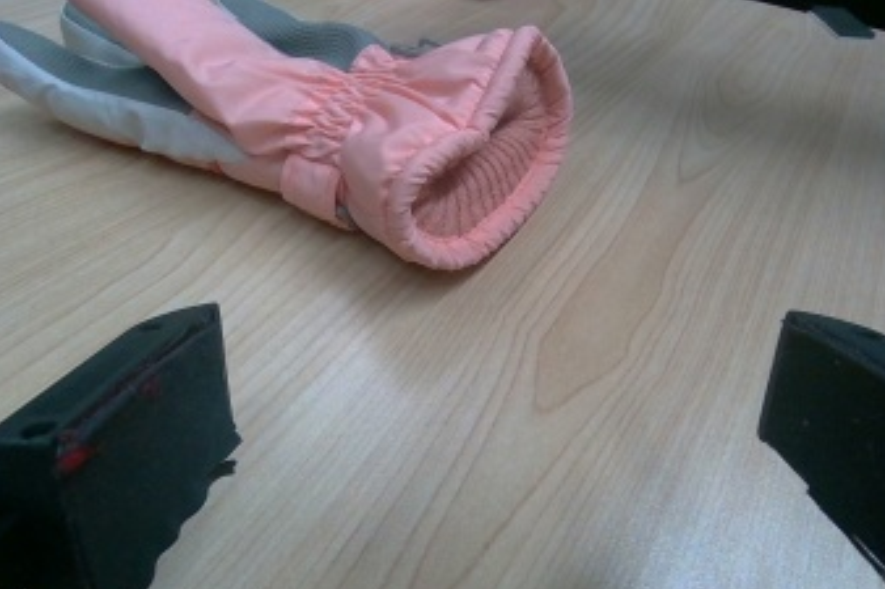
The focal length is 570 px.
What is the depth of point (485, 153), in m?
0.18
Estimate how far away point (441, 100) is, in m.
0.17
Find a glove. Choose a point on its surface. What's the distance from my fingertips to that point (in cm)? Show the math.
Where the fingertips would meet: at (491, 349), depth: about 11.4 cm
Glove: at (412, 140), depth: about 15.3 cm
Forward = object depth - fingertip depth = 15.3 - 11.4 = 3.9 cm
Right of the fingertips: about -1.8 cm
Down from the fingertips: about -5.4 cm
Straight-line distance = sqrt(forward^2 + right^2 + down^2) = sqrt(3.9^2 + (-1.8)^2 + (-5.4)^2) = 6.9 cm
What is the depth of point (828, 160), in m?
0.24
